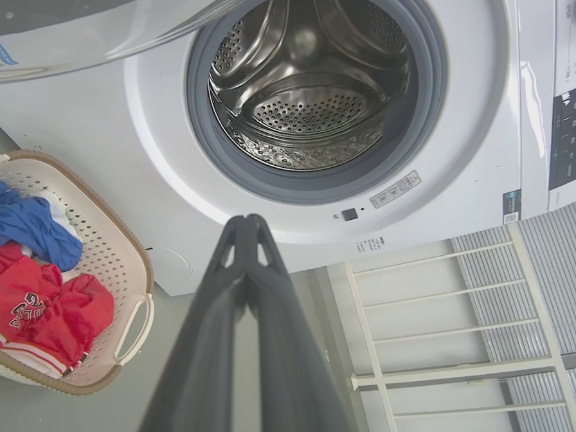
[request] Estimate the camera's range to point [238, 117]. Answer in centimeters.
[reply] approx. 85.1 cm
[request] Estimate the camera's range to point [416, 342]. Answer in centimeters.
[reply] approx. 203.7 cm
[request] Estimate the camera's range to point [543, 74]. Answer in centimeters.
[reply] approx. 38.7 cm
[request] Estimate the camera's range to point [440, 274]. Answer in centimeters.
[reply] approx. 199.3 cm
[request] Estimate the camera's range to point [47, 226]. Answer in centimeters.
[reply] approx. 41.7 cm
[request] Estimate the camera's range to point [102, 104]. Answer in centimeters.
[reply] approx. 41.9 cm
